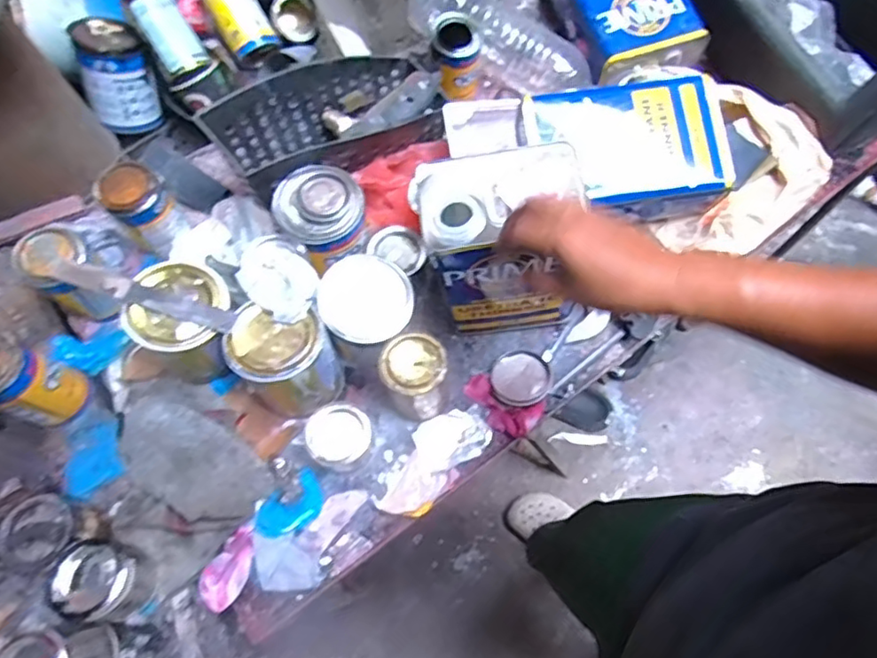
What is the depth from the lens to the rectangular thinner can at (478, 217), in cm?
70.0
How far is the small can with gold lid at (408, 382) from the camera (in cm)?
72.2
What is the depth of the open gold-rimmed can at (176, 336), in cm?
70.3
